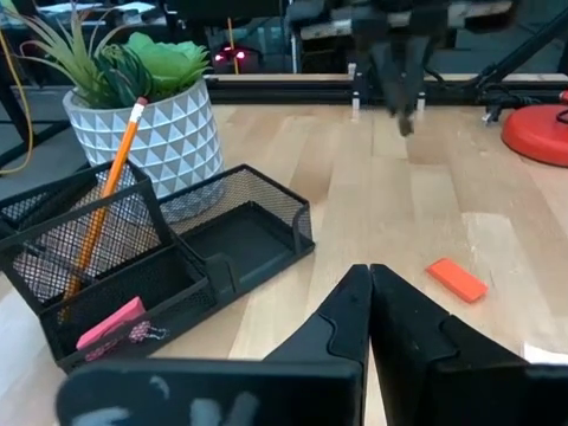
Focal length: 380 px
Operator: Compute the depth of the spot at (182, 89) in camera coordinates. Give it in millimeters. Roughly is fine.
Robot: About 374 mm
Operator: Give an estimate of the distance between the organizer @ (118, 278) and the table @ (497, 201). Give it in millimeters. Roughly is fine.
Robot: About 368 mm
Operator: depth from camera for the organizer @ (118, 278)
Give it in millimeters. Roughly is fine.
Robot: About 302 mm
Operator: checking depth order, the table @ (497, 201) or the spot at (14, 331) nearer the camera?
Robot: The spot at (14, 331)
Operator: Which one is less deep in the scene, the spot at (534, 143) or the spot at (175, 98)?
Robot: The spot at (175, 98)
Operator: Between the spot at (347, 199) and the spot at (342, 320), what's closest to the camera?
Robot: The spot at (342, 320)
